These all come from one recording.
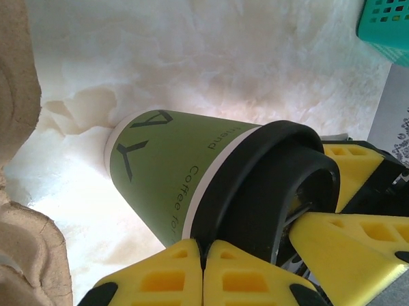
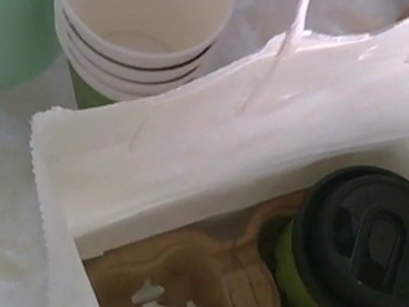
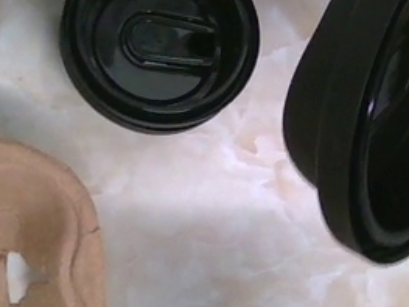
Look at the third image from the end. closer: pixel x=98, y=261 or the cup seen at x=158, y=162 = the cup seen at x=158, y=162
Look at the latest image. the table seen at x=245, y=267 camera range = 12.4 inches
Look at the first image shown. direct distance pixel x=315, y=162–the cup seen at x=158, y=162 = 2.6 inches
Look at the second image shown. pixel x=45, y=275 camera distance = 15.1 inches
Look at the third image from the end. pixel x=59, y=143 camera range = 5.9 inches
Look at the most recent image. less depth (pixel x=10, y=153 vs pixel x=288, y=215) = pixel x=10, y=153
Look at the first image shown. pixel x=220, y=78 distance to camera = 8.7 inches
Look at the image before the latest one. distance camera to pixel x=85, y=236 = 11.5 inches
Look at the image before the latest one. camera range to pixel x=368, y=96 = 9.3 inches
